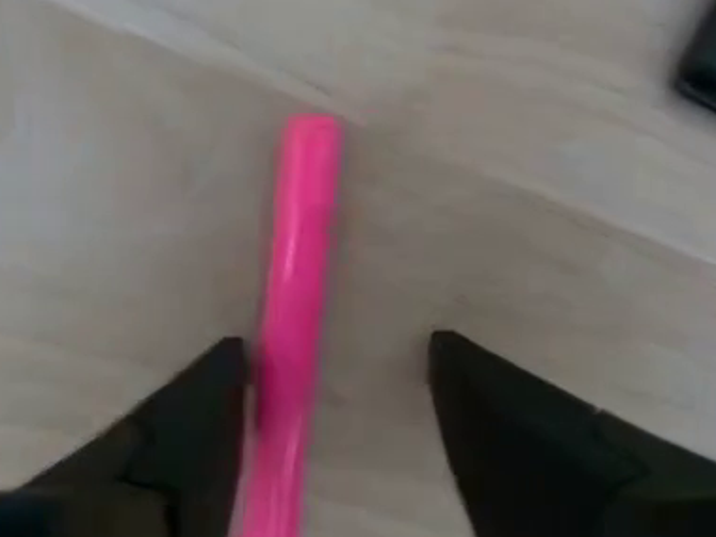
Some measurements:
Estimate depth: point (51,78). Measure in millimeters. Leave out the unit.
80
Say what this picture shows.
A bright pink, stick-shaped object lies on a pale, wood-like surface near two dark gripper fingers.
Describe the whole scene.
A blurry close-up looks down at a light surface with a wood-like grain, where a slim, glossy pink rod runs up from the bottom edge. Two dark gripper fingers reach in from the lower corners. Part of a black object shows at the upper right edge.
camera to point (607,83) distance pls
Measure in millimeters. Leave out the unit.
90
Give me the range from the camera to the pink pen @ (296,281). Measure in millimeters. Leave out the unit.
85
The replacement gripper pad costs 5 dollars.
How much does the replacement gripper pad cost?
It costs 5 dollars.
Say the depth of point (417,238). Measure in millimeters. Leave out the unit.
91
